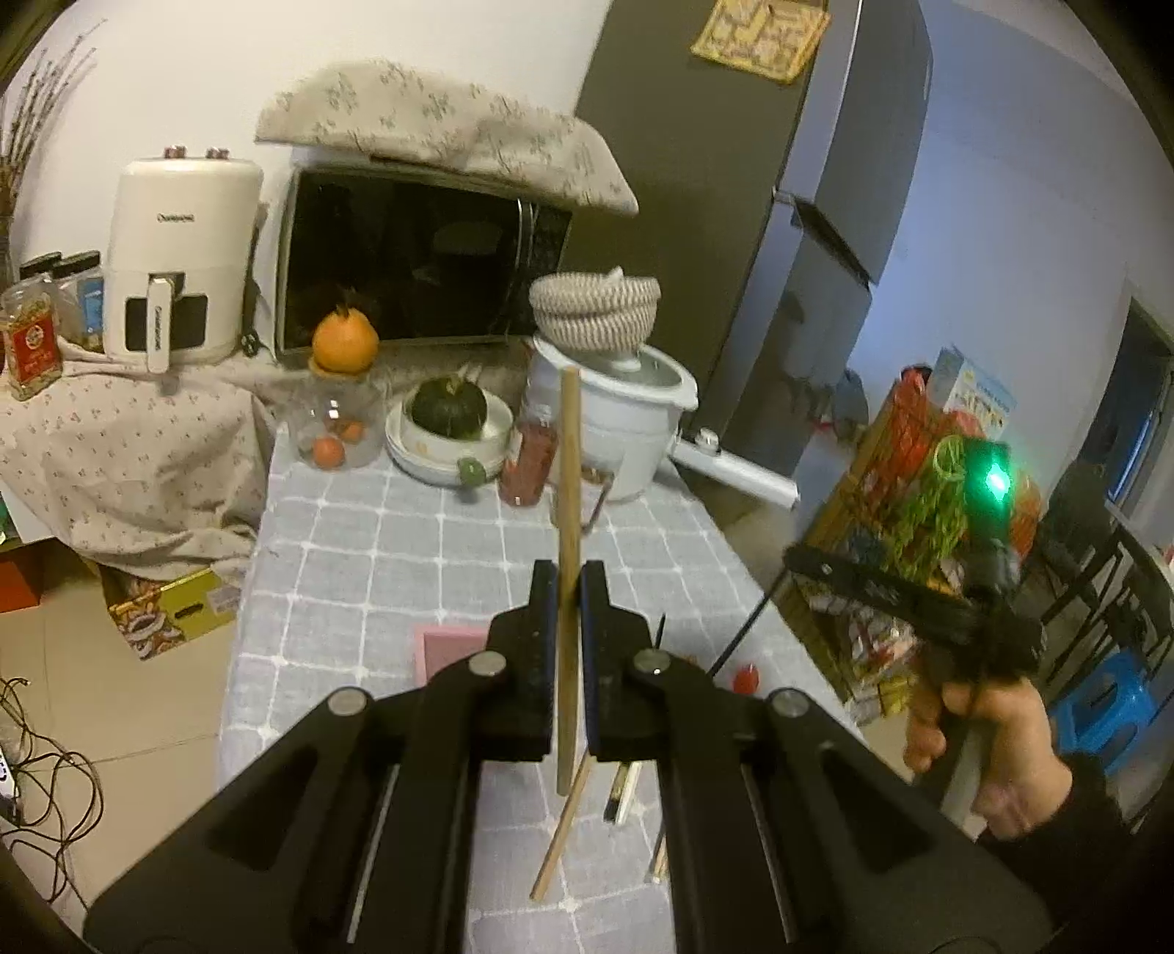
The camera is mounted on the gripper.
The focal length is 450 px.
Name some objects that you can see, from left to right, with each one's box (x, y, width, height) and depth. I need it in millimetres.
- black microwave oven: [266, 162, 306, 196]; 549 mm
- glass jar: [288, 370, 97, 100]; 509 mm
- orange fruit: [312, 305, 67, 69]; 446 mm
- orange fruit: [313, 434, 33, 36]; 505 mm
- white bowl: [385, 398, 121, 90]; 530 mm
- white bowl: [399, 389, 114, 76]; 550 mm
- dark green pumpkin: [409, 375, 78, 65]; 543 mm
- pink plastic tray: [415, 624, 73, 62]; 276 mm
- glass jar: [498, 405, 60, 102]; 543 mm
- white electric pot: [525, 338, 273, 170]; 530 mm
- woven basket: [530, 273, 130, 79]; 522 mm
- gray refrigerator: [562, 0, 370, 476]; 605 mm

